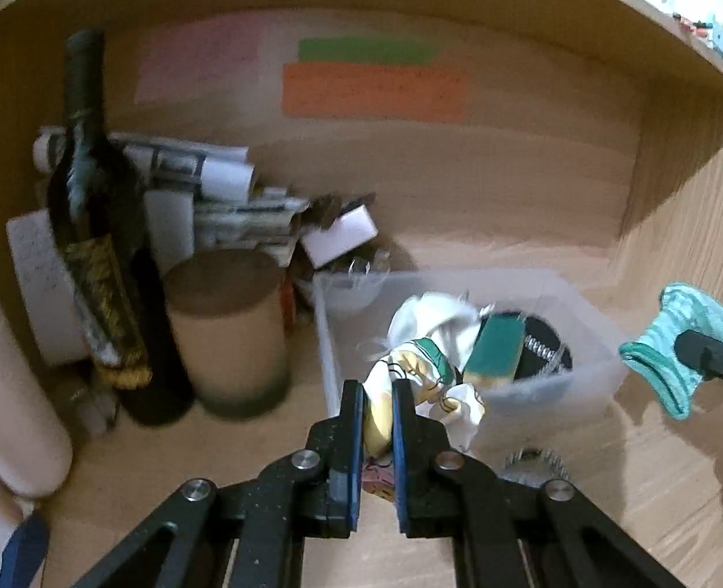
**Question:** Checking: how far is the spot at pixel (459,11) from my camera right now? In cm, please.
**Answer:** 27.1 centimetres or so.

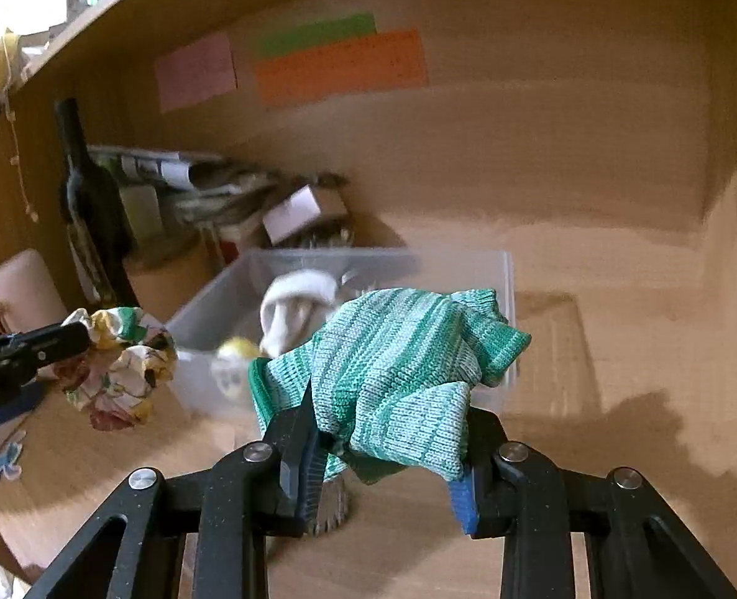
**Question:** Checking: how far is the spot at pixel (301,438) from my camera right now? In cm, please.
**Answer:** 8.4 centimetres or so.

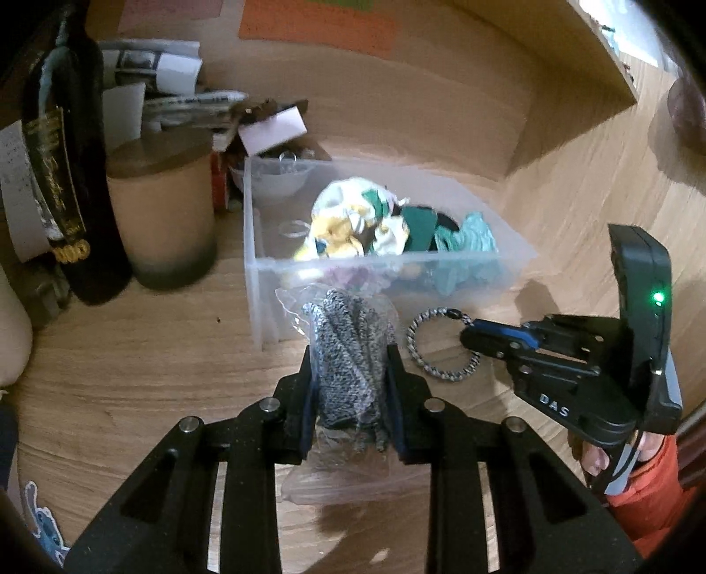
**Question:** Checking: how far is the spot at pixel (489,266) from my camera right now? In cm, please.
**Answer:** 20.0 centimetres or so.

